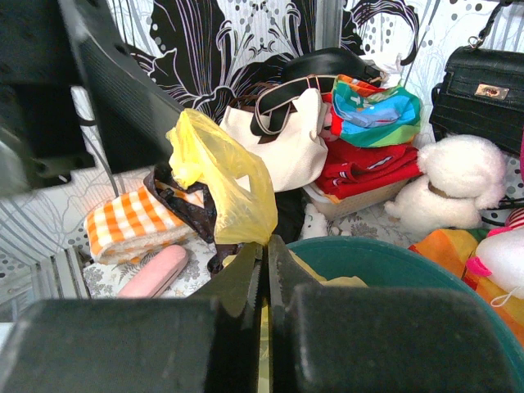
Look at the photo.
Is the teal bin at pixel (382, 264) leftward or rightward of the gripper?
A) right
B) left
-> A) right
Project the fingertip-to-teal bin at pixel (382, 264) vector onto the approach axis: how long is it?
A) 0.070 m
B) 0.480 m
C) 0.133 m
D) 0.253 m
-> A) 0.070 m
